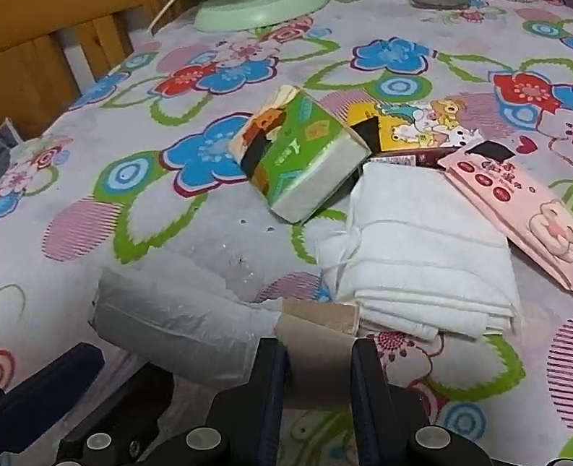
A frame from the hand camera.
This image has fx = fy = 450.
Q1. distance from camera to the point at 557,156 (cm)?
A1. Estimated at 22.4 cm.

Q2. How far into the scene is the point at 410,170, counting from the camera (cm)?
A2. 19.7 cm from the camera.

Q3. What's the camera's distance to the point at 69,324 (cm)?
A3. Around 20.1 cm.

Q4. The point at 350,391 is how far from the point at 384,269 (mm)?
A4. 53 mm or so.

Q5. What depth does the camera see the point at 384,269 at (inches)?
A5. Estimated at 6.2 in.

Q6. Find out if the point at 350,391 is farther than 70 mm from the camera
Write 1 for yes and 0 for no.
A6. 1

